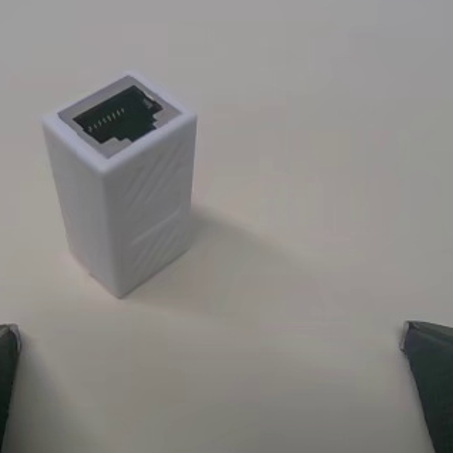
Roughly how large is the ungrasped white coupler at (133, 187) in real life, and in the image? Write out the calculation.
True size: about 3.7 cm
Opposite edges: (110, 84), (154, 274)
Apparent size = sqrt((154 - 110)^2 + (274 - 84)^2) = 195 px
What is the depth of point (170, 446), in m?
0.095
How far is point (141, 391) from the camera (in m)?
0.101
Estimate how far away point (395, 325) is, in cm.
10.8
